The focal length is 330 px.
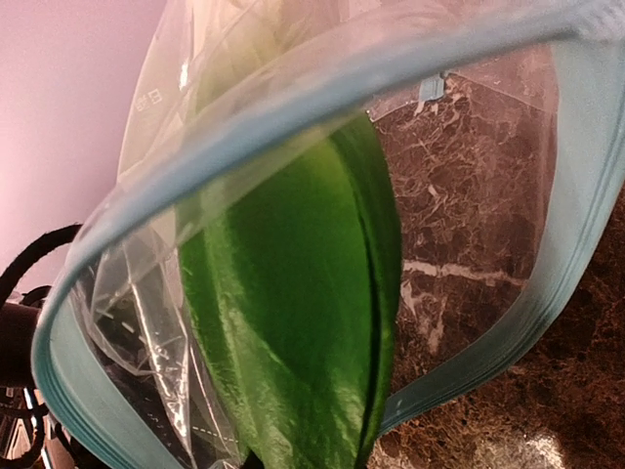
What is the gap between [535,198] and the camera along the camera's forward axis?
0.110 meters

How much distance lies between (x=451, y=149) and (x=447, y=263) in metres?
0.058

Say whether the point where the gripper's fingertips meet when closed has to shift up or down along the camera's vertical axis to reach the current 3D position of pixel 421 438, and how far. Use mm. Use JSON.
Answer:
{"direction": "down", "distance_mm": 47}

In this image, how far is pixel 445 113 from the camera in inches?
6.32

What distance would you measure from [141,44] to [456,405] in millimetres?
646

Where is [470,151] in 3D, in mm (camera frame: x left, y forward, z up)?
(-80, 144, 40)

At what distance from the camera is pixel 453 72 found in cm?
15.6

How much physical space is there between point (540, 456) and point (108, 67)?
2.265 feet

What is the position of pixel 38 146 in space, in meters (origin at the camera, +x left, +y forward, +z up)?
(0.476, 0.456, 0.159)

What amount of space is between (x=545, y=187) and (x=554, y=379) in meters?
0.072

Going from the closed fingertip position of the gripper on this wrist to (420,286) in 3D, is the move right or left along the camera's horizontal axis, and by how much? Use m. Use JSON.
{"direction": "right", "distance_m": 0.058}

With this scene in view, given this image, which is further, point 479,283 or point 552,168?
point 479,283

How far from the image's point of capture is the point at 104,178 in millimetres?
527

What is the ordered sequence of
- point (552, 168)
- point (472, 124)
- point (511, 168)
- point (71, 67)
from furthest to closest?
point (71, 67), point (472, 124), point (511, 168), point (552, 168)

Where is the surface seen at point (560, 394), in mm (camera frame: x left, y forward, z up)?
(-91, 85, -56)

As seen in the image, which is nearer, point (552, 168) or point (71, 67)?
point (552, 168)

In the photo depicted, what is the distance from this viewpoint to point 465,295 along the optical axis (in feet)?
0.443

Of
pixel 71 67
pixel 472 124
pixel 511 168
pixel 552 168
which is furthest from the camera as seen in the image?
pixel 71 67

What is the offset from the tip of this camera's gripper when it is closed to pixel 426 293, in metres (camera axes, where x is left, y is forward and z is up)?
(-0.060, 0.062, 0.023)

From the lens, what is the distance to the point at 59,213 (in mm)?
510

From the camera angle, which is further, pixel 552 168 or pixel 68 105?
pixel 68 105

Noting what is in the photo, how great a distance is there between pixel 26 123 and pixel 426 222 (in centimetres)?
64.9

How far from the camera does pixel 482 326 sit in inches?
4.85

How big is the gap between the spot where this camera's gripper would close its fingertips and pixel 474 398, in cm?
7.7

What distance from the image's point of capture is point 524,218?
0.373 feet

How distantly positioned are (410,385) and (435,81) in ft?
0.544

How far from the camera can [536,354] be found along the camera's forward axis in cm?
9.8
